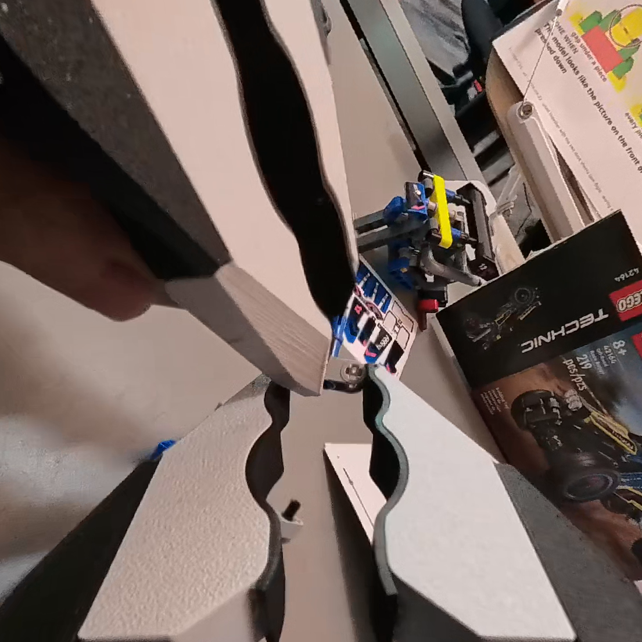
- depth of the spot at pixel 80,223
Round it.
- I'd say 8 cm.
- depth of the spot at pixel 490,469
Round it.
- I'd say 9 cm.
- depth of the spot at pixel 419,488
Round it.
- I'd say 8 cm.
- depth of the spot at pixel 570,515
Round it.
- I'd say 34 cm.
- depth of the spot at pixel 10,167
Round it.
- I'd say 7 cm.
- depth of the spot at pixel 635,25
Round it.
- I'd say 41 cm.
